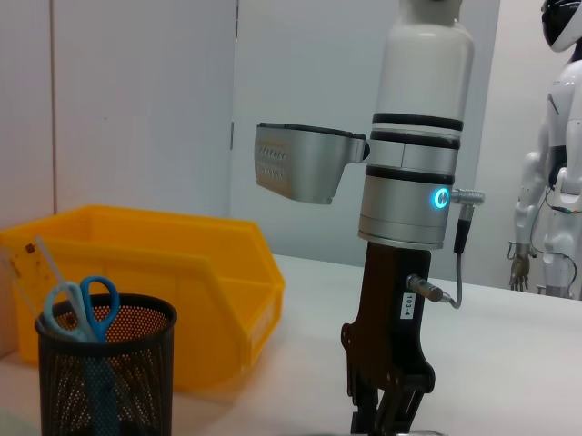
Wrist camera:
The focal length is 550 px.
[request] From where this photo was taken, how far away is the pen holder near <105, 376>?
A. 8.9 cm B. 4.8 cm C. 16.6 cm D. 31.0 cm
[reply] D
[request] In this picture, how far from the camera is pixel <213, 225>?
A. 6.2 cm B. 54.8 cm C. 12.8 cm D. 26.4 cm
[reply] B
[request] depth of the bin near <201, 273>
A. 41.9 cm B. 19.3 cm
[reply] A
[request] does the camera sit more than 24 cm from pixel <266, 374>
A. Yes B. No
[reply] A
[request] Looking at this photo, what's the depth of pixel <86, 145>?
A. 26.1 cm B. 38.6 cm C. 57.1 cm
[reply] C
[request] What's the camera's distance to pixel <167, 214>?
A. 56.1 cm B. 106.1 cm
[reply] A
